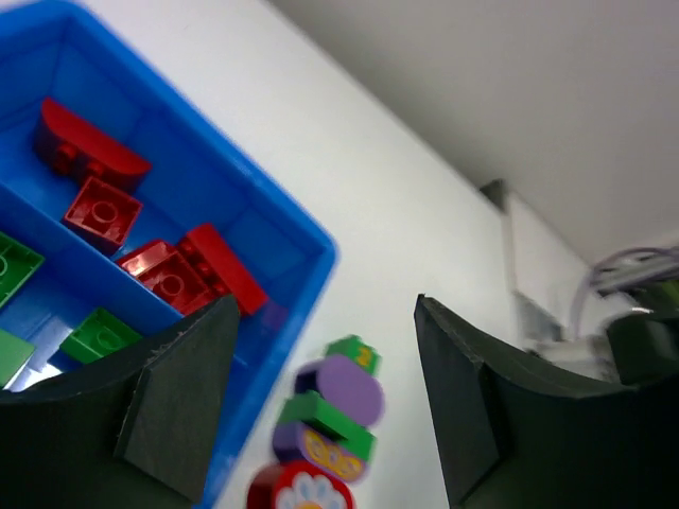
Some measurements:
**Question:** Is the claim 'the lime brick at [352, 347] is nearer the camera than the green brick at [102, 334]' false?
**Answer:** yes

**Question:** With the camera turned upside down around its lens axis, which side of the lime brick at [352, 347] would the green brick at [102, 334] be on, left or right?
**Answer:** right

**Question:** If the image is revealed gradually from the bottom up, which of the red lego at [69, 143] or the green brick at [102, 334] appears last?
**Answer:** the red lego

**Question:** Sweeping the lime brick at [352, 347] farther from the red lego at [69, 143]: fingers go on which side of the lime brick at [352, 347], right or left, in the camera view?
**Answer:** left

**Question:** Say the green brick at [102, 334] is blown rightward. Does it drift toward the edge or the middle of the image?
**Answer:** the middle

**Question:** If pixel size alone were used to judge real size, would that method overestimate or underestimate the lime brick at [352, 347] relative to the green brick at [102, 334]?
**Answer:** underestimate

